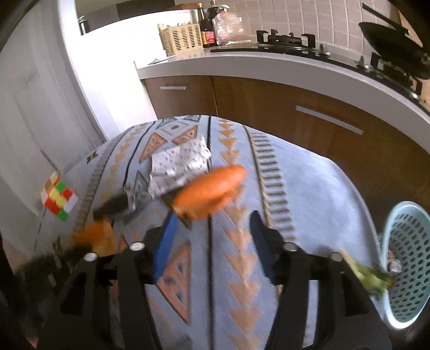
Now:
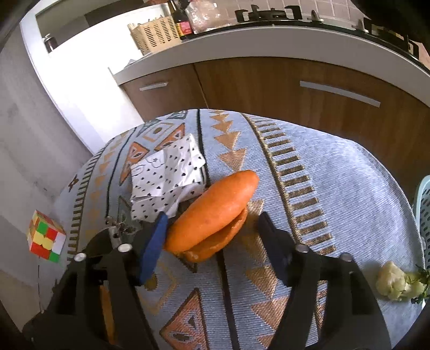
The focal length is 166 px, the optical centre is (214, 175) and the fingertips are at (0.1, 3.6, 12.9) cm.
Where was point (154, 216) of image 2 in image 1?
[166, 188]
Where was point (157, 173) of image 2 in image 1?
[173, 161]
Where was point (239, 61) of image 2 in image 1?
[250, 81]
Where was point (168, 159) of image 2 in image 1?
[183, 151]
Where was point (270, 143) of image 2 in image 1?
[258, 149]
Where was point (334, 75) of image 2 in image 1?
[327, 104]
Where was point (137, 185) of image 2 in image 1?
[156, 167]
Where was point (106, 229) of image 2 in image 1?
[123, 194]
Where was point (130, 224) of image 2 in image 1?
[145, 192]
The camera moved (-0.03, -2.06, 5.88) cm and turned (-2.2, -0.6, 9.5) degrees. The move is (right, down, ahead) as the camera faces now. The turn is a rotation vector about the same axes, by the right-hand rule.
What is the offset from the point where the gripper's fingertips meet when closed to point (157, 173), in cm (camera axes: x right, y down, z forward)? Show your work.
Same point in image 1: (173, 161)
Lens distortion: small
Without the rotation = (173, 161) rotated by (2.2, 0.6, -9.5) degrees = (172, 161)
Disparity in x = 172 − 157 = 15 px
Pixels from centre = 172 − 214 = -42 px
Depth = (focal length × move right − pixels from centre × move ahead) ÷ disparity = (166 × (-0.03) − (-42) × 5.88) ÷ 15 = (-4.98 − (-246.96)) ÷ 15 = 241.98 ÷ 15 = 16.1 cm
Right of the camera ≈ -5.8 cm
Down from the camera ≈ -0.2 cm
From the fingertips = (right, down, depth) − fingertips = (-5.8, -0.2, 16.1) − (0.1, 3.6, 12.9) = (-5.9, -3.8, 3.2) cm
Would the fingertips close on that exact spot? no
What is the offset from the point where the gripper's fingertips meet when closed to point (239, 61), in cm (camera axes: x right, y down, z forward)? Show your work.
Same point in image 1: (250, 81)
Lens distortion: too large to triangulate
Depth by eye ≈ 24.2 cm
Right of the camera ≈ 4.5 cm
Down from the camera ≈ -20.1 cm
From the fingertips = (right, down, depth) − fingertips = (4.5, -20.1, 24.2) − (0.1, 3.6, 12.9) = (4.4, -23.7, 11.3) cm
Would the fingertips close on that exact spot? no
